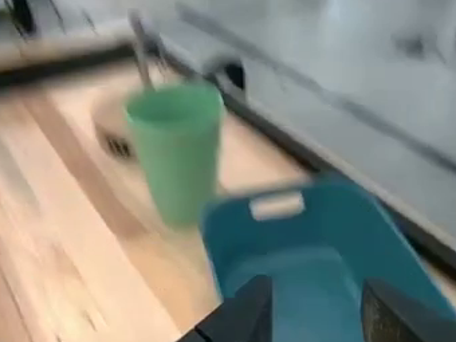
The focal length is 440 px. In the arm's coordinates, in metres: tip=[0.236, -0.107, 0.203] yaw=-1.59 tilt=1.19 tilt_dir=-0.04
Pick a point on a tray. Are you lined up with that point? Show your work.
Tray: at (318, 298)
Spot straight below the gripper: below the picture
Offset right in the picture ~ 0.035 m
Offset up in the picture ~ 0.168 m
Picture right, in the arm's axes = (cos(yaw), sin(yaw)) = (cos(-1.59), sin(-1.59)) = (-0.019, -1.000)
Picture up, in the arm's axes = (-sin(yaw), cos(yaw)) = (1.000, -0.019)
Move = offset right * picture right + offset up * picture up = 0.035 * (-0.019, -1.000) + 0.168 * (1.000, -0.019) = (0.167, -0.038) m
Target = tip + move = (0.236, -0.107) + (0.167, -0.038) = (0.403, -0.145) m
Distance to move = sqrt(0.167**2 + (-0.038)**2) = 0.171 m
Lined up (within 0.02 m)? 0.171 >= 0.02, so no
